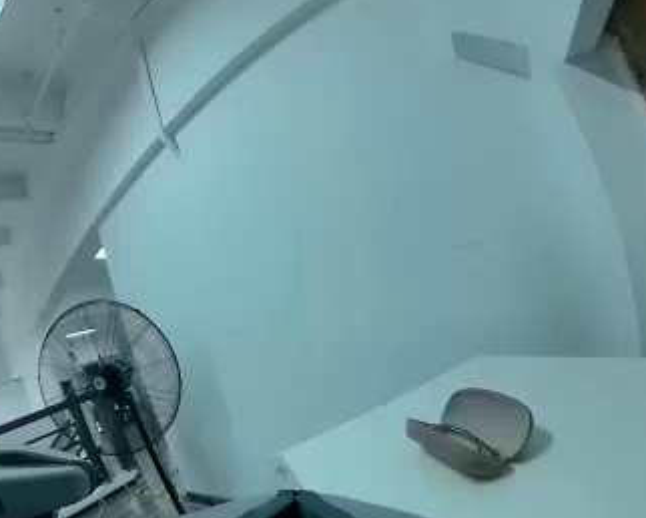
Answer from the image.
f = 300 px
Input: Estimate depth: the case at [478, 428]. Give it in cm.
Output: 35.7 cm
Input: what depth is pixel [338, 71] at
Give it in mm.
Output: 1076 mm
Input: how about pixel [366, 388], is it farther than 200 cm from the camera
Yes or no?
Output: no
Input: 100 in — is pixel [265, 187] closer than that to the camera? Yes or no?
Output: yes
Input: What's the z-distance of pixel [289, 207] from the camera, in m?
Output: 1.163 m
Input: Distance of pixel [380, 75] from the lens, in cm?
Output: 100.6 cm
